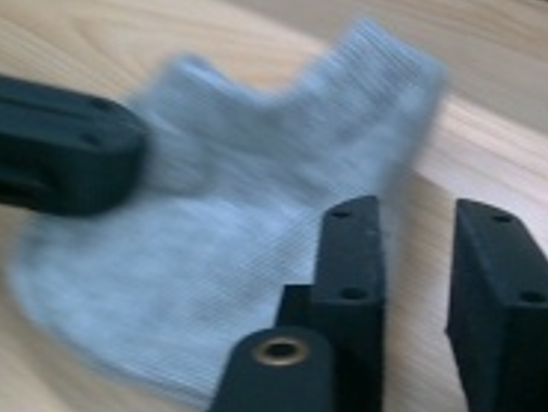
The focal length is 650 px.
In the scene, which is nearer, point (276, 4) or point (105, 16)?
point (276, 4)

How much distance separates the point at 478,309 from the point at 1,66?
0.659 feet

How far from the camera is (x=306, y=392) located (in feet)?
0.197

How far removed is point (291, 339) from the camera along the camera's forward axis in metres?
0.069

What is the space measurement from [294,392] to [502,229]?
0.131ft

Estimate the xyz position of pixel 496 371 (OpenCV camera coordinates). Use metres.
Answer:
(0.025, 0.019, 0.070)

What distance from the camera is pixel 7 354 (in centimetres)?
15.5

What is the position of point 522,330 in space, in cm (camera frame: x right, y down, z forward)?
(2.8, 1.4, 6.8)

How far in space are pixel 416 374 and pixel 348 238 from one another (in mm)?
48

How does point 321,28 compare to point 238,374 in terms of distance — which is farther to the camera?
point 321,28

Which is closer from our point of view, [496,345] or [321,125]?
[496,345]

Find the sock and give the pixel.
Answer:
(226, 217)

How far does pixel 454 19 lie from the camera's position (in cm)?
18.0

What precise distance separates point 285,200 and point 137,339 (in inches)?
1.55

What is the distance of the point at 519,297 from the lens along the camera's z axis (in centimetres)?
7.0

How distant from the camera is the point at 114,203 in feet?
0.470

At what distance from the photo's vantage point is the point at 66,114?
13.3 centimetres

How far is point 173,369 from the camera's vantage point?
120 millimetres
